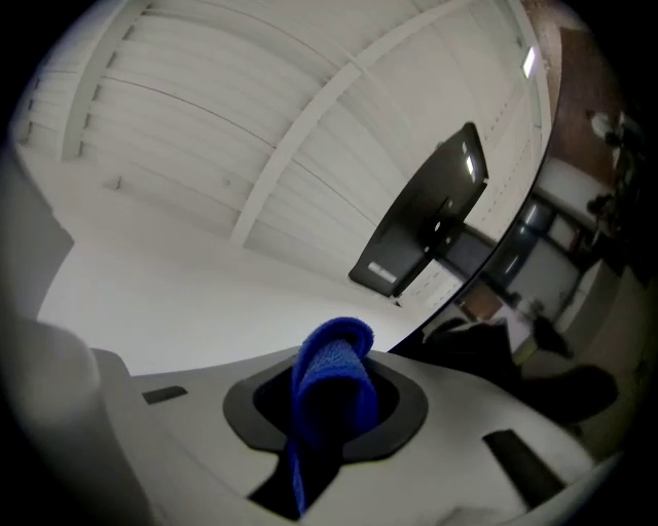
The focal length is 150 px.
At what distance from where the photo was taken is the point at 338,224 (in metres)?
1.327

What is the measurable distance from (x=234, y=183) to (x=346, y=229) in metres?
0.973

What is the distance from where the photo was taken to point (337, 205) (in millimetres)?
1221

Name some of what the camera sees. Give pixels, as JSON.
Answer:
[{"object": "blue cloth", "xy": [331, 395]}]

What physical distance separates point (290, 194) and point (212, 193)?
0.562 m

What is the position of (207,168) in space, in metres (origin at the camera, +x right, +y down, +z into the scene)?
(-0.806, -0.625, 0.770)

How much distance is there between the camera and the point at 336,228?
1343mm

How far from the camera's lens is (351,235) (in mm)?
1444

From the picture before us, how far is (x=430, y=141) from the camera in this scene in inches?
40.94

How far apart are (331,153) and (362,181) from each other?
335 mm

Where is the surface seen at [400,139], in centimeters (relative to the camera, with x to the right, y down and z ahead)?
(57.4, -100.8, 99.0)

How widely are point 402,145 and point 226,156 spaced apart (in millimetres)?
1321

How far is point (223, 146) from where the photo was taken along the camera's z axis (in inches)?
28.60

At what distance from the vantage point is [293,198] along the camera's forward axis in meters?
1.078

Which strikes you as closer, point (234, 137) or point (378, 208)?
point (234, 137)

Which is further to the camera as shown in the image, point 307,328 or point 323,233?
point 323,233

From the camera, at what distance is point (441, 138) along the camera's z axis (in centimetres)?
103.7

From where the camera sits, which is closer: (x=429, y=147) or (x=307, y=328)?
(x=307, y=328)
